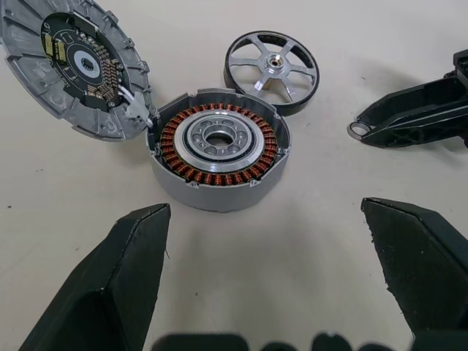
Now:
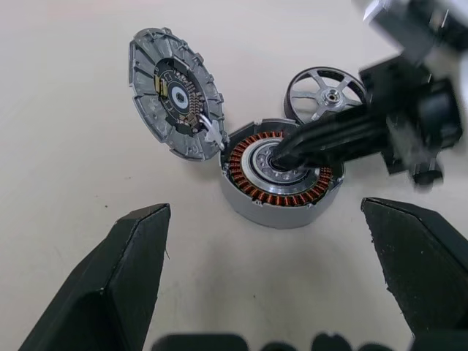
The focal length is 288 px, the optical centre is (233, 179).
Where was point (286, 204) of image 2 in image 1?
[227, 183]
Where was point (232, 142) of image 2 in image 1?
[163, 118]
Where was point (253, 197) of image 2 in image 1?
[188, 178]
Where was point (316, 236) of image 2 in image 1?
[266, 216]
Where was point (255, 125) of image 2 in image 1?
[190, 97]
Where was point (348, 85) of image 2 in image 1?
[291, 49]
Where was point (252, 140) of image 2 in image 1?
[187, 114]
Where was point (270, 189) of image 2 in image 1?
[209, 168]
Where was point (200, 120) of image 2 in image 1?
[119, 92]
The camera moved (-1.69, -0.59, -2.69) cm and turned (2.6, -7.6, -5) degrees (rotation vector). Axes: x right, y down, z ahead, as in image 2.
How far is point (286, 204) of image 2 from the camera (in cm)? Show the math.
In image 1: (227, 183)
Lens distortion: small
With the camera's turn undone = (227, 183) rotated by (-2.6, 7.6, 5) degrees = (264, 197)
Disparity in x = 264 - 286 = -22 px
Pixels from centre = 264 - 233 = 31 px
Depth = (focal length · move right - pixels from centre · move ahead) / disparity = (288 · (-1.69) - 31 · (-2.69)) / (-22) = (-486.72 - (-83.39)) / (-22) = -403.33 / (-22) = 18.3 cm
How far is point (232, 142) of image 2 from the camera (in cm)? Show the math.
In image 1: (163, 118)
Lens distortion: small
With the camera's turn undone = (163, 118) rotated by (-2.6, 7.6, 5) degrees = (208, 129)
Disparity in x = 208 - 232 = -24 px
Pixels from centre = 208 - 233 = -25 px
Depth = (focal length · move right - pixels from centre · move ahead) / disparity = (288 · (-1.69) - (-25) · (-2.69)) / (-24) = (-486.72 - 67.25) / (-24) = -553.97 / (-24) = 23.1 cm
